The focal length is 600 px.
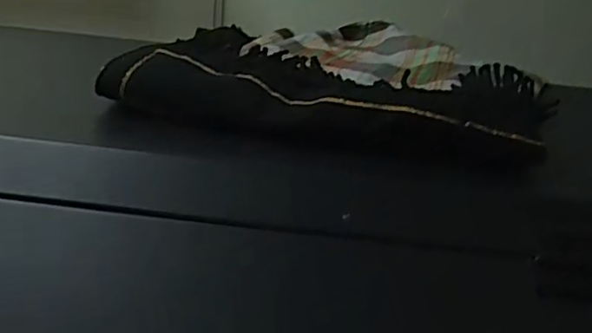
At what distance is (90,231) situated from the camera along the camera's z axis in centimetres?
75.2

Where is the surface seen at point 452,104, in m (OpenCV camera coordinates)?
(0.107, -0.042, 0.411)

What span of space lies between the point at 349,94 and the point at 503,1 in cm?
66.6

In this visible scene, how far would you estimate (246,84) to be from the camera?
43.5cm

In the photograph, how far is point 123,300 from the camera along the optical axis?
2.548ft

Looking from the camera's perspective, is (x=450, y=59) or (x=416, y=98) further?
(x=450, y=59)

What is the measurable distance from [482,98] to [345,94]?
95 millimetres

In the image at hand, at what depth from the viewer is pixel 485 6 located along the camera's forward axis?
103.6 cm

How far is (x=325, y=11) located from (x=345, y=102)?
92.8cm

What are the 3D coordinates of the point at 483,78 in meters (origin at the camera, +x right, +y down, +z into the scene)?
(0.136, -0.064, 0.438)

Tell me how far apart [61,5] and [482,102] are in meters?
1.338

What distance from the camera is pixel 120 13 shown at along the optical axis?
4.988ft

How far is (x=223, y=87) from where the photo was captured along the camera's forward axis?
1.450 feet

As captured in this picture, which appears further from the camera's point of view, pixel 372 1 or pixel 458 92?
pixel 372 1

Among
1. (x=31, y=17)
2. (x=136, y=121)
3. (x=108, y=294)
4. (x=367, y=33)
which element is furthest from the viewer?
(x=31, y=17)

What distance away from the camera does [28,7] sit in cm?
147.4

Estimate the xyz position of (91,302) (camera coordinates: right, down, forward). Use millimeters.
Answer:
(-262, 174, 771)

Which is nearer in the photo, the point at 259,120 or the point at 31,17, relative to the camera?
the point at 259,120

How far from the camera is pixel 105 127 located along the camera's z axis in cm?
46.2

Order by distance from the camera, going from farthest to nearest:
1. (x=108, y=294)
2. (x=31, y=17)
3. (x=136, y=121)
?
1. (x=31, y=17)
2. (x=108, y=294)
3. (x=136, y=121)

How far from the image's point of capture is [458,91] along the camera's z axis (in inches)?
16.61

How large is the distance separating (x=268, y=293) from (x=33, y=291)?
29.6 centimetres

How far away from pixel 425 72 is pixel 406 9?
729 mm
